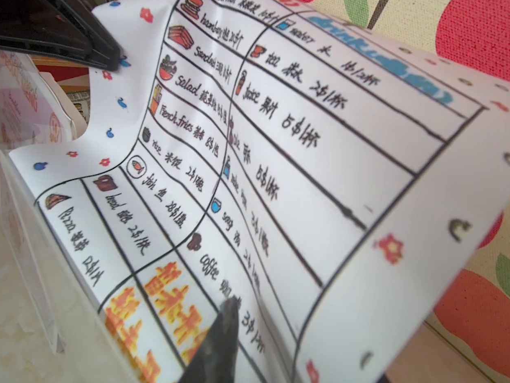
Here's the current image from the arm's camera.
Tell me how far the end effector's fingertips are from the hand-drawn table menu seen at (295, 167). About 4.7 centimeters from the hand-drawn table menu seen at (295, 167).
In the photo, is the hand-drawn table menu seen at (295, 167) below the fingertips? No.
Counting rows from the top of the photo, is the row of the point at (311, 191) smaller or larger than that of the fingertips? The row number is smaller for the point at (311, 191).
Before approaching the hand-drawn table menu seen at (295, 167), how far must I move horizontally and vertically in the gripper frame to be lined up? The in-plane displacement from the gripper axis to the hand-drawn table menu seen at (295, 167) amounts to 0.5 centimeters to the right and 4.2 centimeters up.
